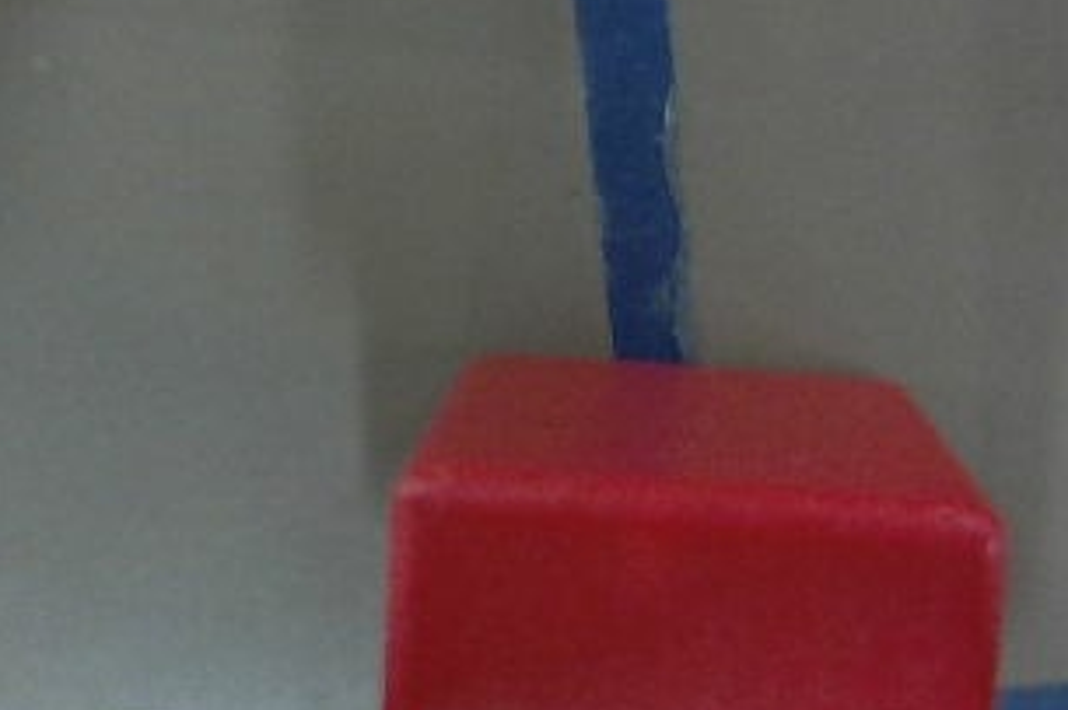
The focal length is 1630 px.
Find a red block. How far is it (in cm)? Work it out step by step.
Pixel: (695, 620)
Edges: (390, 679), (988, 708)
Apparent size = √((988 − 390)² + (708 − 679)²) = 599 px
Real size ≈ 4.8 cm
Depth = focal length × real size ÷ apparent size = 1630 × 4.8 ÷ 599 = 13.1 cm
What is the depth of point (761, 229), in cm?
17.7
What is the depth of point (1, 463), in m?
0.185
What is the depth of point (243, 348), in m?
0.182
